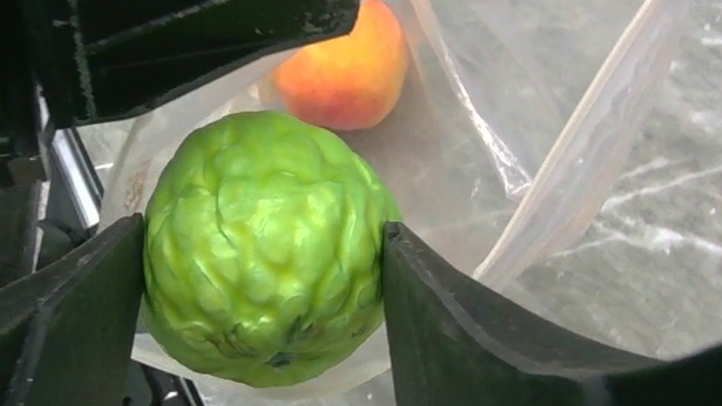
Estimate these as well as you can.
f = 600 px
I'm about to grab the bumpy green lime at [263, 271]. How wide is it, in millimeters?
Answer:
Just about 54 mm.
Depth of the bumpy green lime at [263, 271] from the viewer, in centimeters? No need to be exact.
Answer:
Around 12 cm.
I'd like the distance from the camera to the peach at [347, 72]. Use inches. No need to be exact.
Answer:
I'd say 12 in.
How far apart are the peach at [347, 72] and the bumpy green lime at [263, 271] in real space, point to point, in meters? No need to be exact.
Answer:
It's about 0.20 m.
